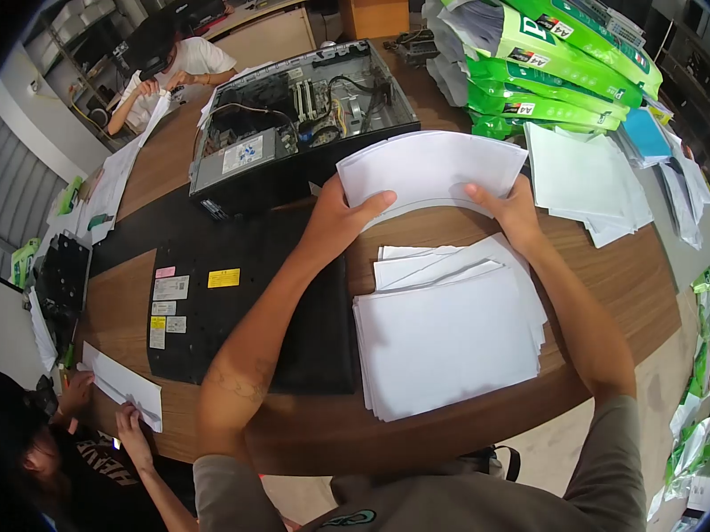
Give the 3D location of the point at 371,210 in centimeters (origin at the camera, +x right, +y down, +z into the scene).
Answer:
(1.8, -6.2, 29.7)

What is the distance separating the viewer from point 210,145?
0.444 metres

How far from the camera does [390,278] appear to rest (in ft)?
1.176

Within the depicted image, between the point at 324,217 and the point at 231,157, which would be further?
the point at 231,157

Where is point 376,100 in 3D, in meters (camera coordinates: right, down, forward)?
(0.038, -0.334, 0.477)

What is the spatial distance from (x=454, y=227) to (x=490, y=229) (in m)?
0.056

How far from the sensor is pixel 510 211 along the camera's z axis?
0.289 metres

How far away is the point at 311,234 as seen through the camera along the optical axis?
298mm

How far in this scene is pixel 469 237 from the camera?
0.360m

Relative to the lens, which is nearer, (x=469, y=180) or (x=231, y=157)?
(x=469, y=180)

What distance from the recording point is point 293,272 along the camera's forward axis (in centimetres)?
29.5

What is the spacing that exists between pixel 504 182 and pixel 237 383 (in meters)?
0.394

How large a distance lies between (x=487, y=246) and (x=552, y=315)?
0.454ft

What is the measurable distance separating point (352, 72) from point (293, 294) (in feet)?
1.838

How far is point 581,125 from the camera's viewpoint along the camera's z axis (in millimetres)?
327

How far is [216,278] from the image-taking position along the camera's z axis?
375 millimetres

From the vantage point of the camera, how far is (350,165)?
0.266 metres

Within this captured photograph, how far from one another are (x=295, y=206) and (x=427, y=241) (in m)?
0.214

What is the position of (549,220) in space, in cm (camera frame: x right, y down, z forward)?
(30.5, -7.1, 34.6)

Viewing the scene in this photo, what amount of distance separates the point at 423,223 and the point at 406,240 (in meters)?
0.036

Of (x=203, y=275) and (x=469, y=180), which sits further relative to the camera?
(x=203, y=275)
